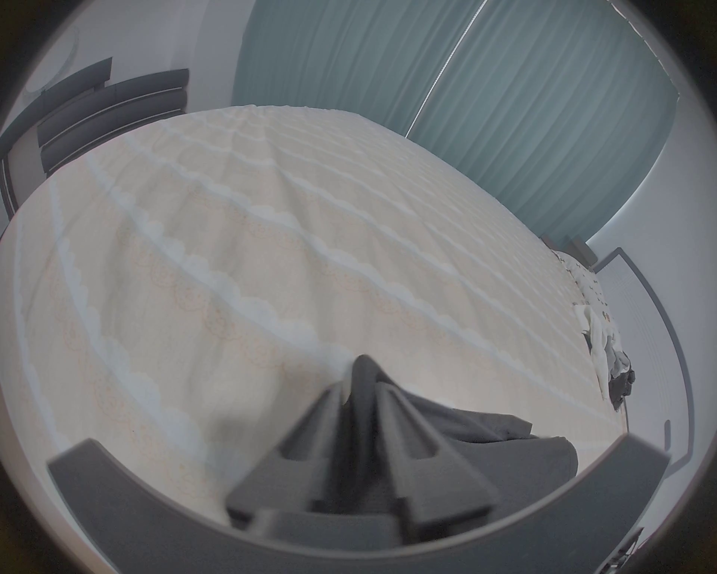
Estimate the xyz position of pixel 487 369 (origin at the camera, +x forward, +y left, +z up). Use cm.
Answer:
(15.1, -12.1, -7.6)

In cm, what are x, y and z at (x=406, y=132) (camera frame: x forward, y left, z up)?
(108.4, -33.6, 105.2)

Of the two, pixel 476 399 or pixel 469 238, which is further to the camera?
pixel 469 238

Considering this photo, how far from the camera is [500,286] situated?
10.03 inches

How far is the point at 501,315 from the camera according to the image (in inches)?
8.26

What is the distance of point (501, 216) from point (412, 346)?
30.94 inches

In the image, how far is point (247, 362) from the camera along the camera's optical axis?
0.090 m

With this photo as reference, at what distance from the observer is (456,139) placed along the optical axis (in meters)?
1.002

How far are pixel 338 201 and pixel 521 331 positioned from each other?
0.293m

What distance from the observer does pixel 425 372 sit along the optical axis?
0.418 ft

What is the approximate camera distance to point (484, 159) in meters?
1.019

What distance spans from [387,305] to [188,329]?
13.3 cm

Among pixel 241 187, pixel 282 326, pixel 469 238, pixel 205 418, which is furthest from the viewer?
pixel 469 238

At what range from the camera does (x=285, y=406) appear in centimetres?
8.5

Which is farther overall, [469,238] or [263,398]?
[469,238]

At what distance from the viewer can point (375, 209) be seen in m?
0.228

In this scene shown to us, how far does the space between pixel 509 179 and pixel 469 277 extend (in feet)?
4.692

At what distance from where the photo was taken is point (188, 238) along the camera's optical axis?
112 mm

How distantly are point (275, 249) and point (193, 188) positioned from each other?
119mm

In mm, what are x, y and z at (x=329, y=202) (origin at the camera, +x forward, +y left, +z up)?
(200, 30, 92)

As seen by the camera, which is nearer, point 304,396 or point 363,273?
point 304,396

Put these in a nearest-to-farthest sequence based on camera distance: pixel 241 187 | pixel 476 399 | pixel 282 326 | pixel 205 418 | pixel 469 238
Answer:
1. pixel 205 418
2. pixel 282 326
3. pixel 476 399
4. pixel 241 187
5. pixel 469 238

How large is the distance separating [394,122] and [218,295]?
151.3 centimetres
